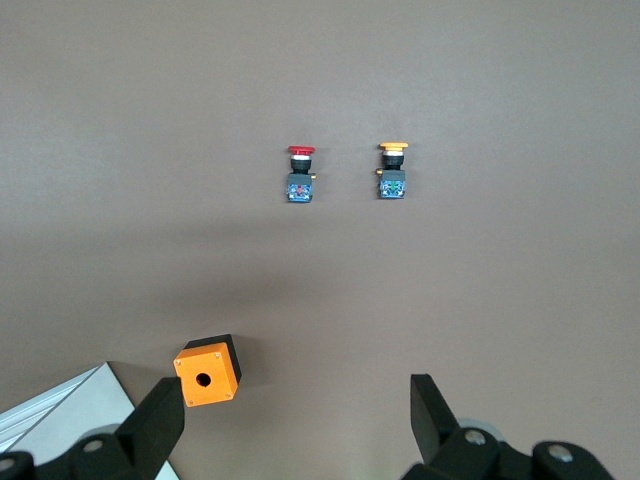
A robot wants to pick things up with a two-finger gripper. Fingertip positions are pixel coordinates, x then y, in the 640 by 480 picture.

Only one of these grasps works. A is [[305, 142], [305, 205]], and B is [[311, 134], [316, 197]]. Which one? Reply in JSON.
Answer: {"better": "A", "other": "finger_hits_object"}

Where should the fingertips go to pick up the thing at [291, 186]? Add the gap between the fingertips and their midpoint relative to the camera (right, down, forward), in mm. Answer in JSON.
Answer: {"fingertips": [[283, 173], [322, 175]], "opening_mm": 56, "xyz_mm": [-28, -96, 558]}

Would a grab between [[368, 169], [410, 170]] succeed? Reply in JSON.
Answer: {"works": true}

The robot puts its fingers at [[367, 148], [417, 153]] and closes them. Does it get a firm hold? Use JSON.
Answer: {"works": true}

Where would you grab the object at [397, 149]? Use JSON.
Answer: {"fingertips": [[369, 170], [410, 171]]}

